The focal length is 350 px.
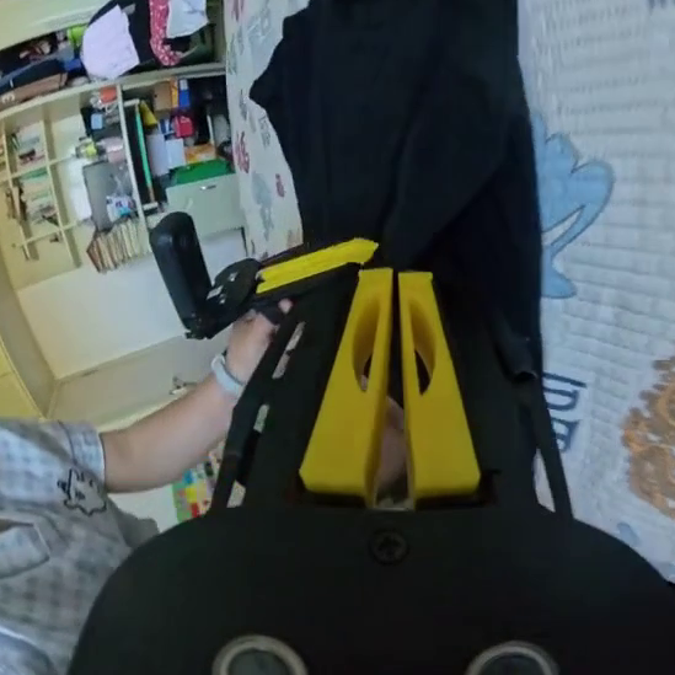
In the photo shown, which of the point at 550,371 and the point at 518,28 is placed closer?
the point at 518,28

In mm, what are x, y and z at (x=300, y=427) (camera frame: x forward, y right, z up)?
(74, -8, -19)

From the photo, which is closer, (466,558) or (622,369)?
(466,558)

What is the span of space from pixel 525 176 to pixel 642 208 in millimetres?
77

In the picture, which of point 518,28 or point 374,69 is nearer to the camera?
point 518,28

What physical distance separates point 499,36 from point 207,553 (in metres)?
0.266

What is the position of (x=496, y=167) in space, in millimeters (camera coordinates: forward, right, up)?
(188, 101, 108)

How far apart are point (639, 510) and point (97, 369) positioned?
11.805 ft

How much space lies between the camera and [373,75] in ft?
0.836

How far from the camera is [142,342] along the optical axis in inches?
117.72

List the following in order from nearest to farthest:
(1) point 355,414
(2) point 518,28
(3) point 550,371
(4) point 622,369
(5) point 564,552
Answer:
(5) point 564,552, (1) point 355,414, (2) point 518,28, (4) point 622,369, (3) point 550,371

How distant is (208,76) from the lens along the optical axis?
1.788 meters

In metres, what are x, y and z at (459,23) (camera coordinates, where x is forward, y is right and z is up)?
(0.161, 0.075, 0.210)

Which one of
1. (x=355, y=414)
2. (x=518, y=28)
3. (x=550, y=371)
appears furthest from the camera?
(x=550, y=371)

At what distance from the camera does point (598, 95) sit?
0.388 ft

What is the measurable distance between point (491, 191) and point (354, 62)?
0.202 m

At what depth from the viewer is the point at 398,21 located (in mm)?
202

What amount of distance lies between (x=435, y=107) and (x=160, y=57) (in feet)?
5.190

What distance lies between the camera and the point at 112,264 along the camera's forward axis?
2.090 m

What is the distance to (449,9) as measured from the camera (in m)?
0.160

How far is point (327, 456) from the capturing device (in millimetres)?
69

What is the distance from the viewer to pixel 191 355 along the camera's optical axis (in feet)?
9.500

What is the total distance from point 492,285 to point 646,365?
122mm
